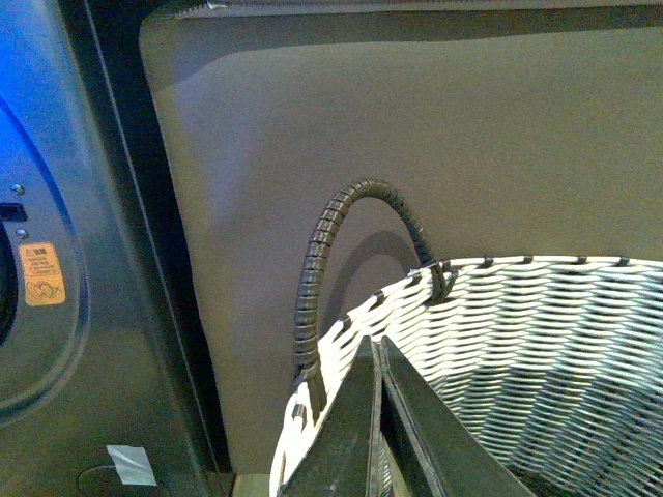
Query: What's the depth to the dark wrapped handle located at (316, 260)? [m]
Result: 0.199 metres
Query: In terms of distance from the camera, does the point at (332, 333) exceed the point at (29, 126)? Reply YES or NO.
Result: NO
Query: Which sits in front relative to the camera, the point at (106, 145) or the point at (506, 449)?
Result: The point at (106, 145)
